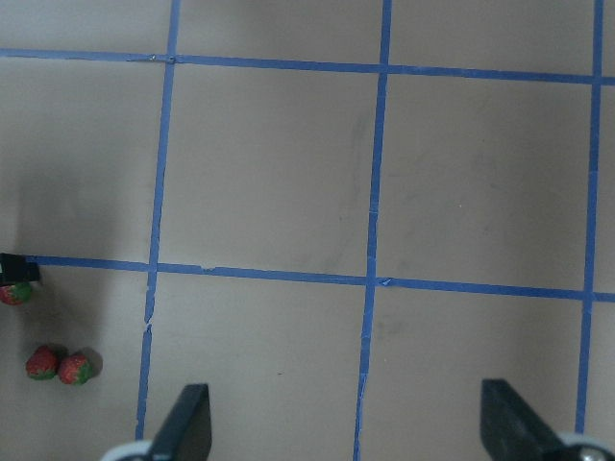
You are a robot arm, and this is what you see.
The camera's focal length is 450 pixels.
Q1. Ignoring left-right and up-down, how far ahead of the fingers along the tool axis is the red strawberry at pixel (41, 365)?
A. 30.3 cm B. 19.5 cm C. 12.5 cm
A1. A. 30.3 cm

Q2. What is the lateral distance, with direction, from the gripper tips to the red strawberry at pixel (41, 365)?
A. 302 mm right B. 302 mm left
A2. B. 302 mm left

